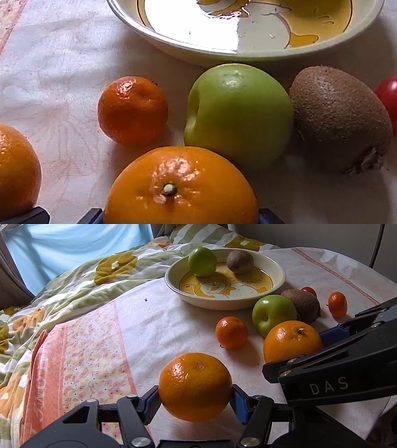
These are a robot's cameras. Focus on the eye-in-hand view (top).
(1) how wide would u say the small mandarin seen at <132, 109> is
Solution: 3.7 centimetres
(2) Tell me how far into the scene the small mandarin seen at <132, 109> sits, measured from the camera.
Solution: 19.2 centimetres
